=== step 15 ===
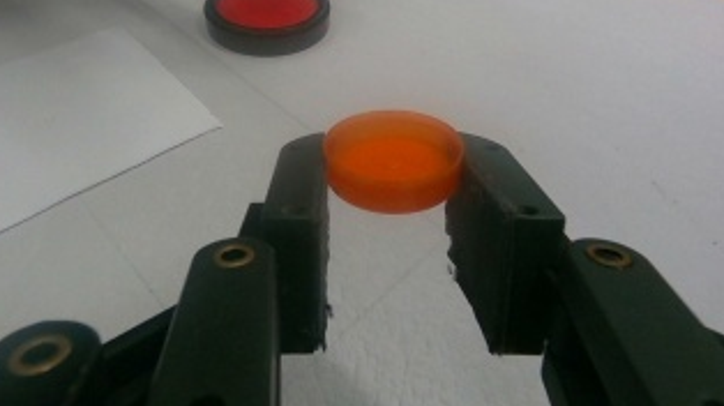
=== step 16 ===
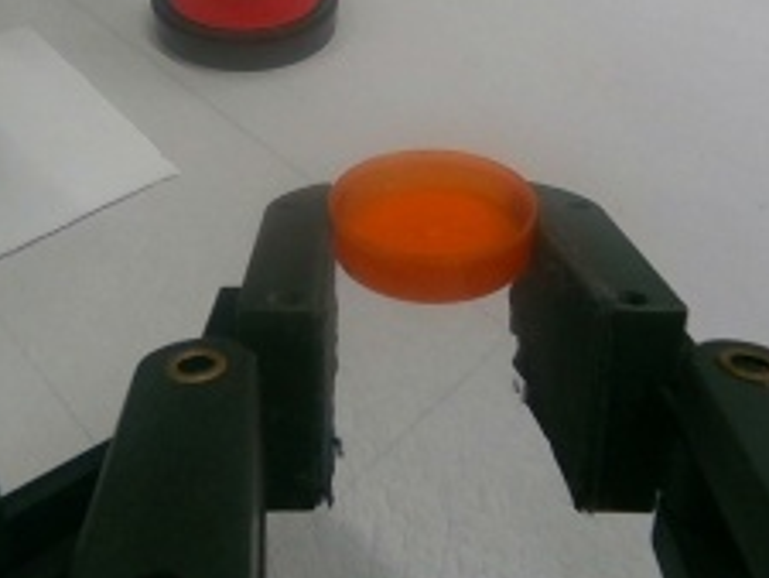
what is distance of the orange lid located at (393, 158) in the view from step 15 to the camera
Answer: 8.7 cm
